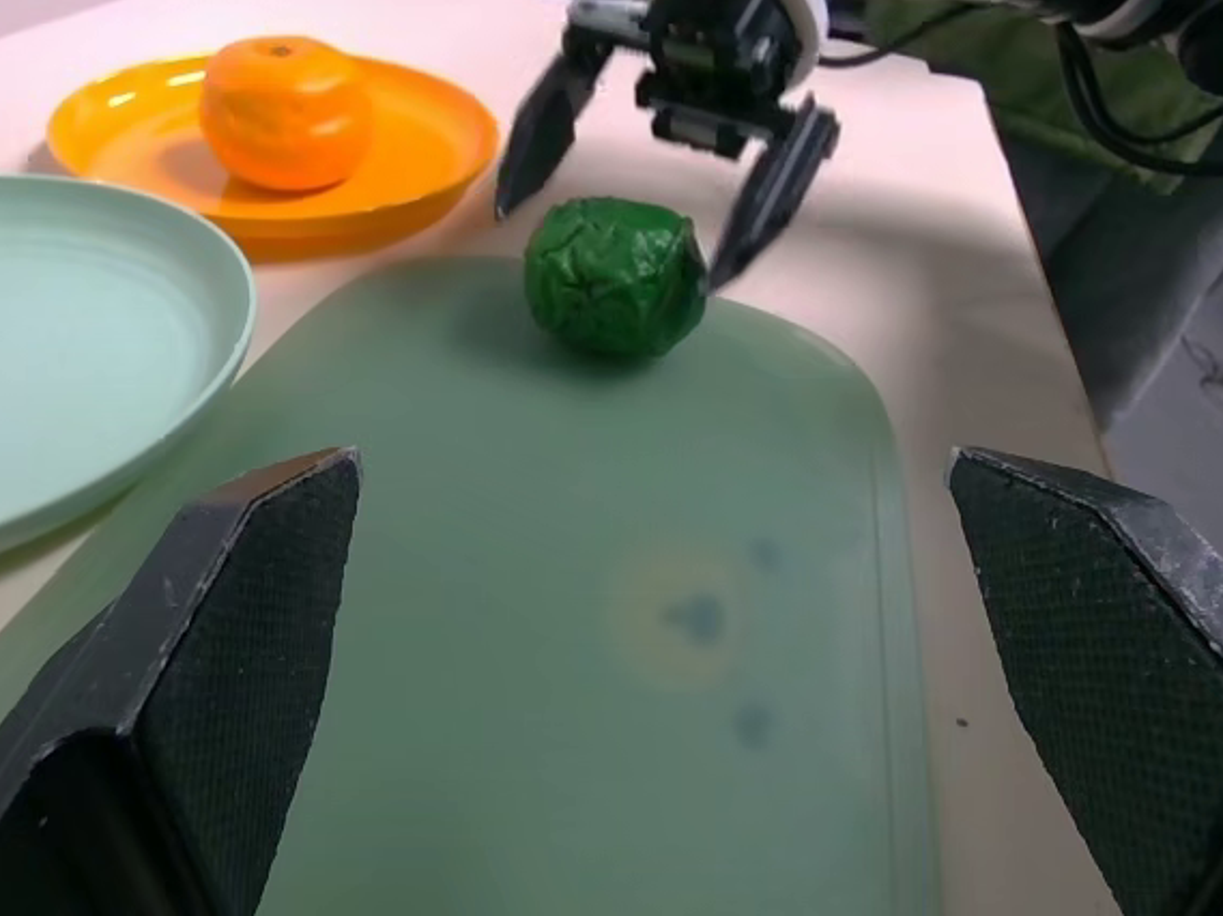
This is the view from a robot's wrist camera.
grip width for the orange (meters):
0.07
